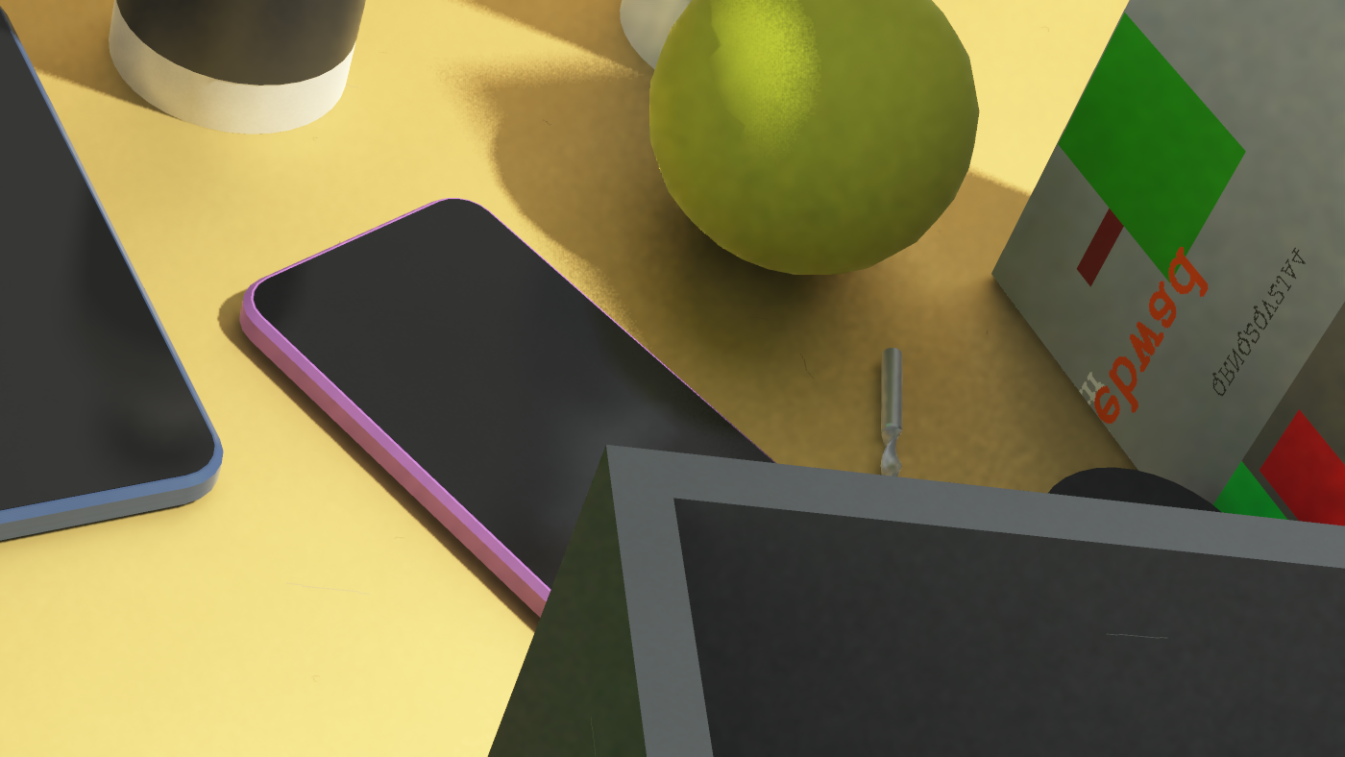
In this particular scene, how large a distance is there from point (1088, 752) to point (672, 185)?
0.664 feet

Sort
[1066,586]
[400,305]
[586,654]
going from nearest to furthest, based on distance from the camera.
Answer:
1. [586,654]
2. [1066,586]
3. [400,305]

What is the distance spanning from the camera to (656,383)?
533 millimetres

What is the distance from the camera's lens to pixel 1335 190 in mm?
503

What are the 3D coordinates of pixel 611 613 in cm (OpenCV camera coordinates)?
(-0.9, 3.3, 34.0)

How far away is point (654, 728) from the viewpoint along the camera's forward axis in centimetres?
31.9

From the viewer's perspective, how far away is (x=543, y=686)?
37.4cm

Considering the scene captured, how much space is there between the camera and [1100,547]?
370 mm

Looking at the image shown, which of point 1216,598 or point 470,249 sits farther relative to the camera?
point 470,249

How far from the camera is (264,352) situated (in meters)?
0.515

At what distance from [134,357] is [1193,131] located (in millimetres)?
238

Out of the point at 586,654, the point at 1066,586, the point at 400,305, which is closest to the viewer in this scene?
the point at 586,654

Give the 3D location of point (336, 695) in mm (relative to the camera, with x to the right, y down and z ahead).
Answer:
(-64, 61, 458)

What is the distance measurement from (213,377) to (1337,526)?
239mm

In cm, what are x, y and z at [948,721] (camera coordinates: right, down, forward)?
(4.6, 5.7, 39.8)

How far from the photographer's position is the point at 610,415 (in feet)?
1.711

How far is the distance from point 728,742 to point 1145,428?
20.4 centimetres

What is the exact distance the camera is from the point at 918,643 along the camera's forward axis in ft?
1.253

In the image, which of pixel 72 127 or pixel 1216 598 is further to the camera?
pixel 72 127

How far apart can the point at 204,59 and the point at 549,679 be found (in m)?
0.233

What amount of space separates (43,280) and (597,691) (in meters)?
0.211

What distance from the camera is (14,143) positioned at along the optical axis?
1.737 ft

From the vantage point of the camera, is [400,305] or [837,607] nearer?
[837,607]
